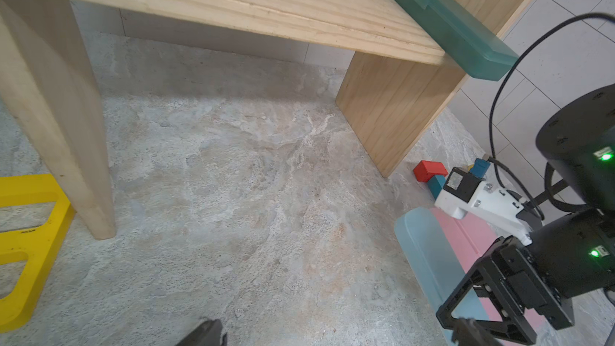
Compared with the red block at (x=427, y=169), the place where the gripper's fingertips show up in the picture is lower.
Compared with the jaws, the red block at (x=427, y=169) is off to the right.
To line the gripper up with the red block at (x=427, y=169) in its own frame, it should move 16.8 centimetres to the right and 9.7 centimetres down.
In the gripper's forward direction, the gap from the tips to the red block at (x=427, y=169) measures 37.5 centimetres.
